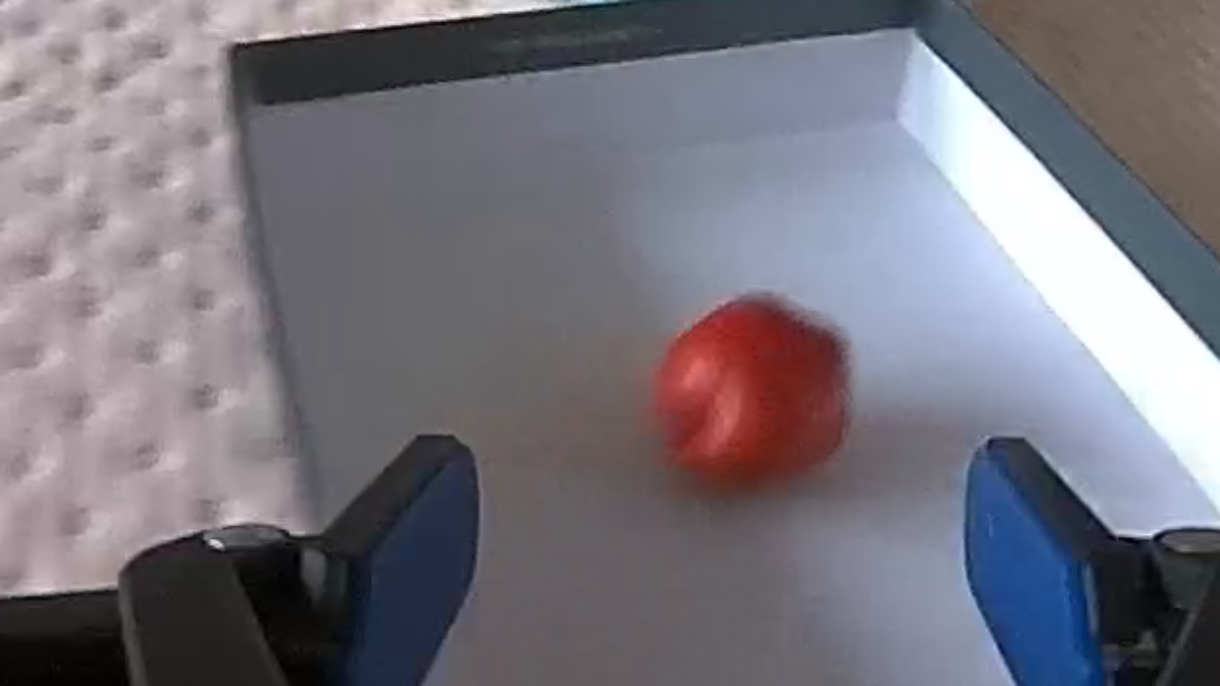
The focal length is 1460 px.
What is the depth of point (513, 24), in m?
0.331
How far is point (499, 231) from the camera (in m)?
0.323
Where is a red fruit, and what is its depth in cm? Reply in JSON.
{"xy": [753, 382], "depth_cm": 25.7}
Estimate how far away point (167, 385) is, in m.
0.277
